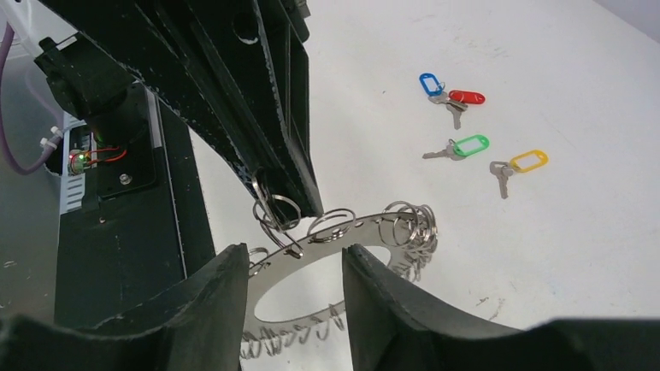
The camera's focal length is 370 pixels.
**How far does the arm still need to advance before the fingertips are even with the green-tagged key located at x=469, y=145? Answer in a sentence.**
The green-tagged key located at x=469, y=145 is 27.1cm ahead.

**What's the sideways correction so the jaws line up with the yellow-tagged key located at x=533, y=160? Answer in a sentence.**
I'd say 28.6cm right.

**Should the jaws be shifted right to match up with the green-tagged key located at x=469, y=145? True or false?**
true

**How far should the end effector advance along its axis to be level with the yellow-tagged key located at x=533, y=160? Tell me briefly.**
Approx. 24.6cm.

